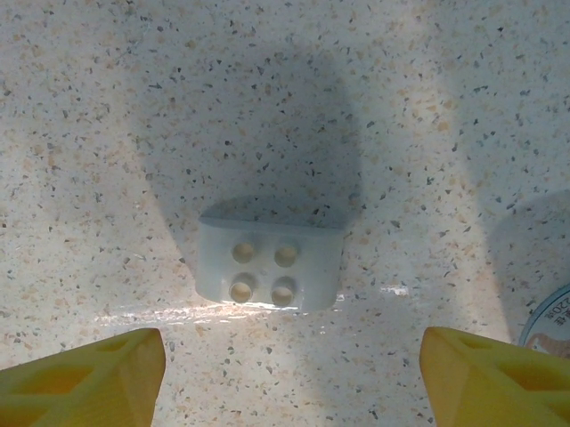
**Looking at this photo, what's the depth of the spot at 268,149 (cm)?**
14.8

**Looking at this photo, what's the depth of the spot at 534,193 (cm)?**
14.6

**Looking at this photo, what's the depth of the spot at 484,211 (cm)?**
14.9

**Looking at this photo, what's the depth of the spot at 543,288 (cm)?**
15.3

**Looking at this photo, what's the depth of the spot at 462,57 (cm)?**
13.9

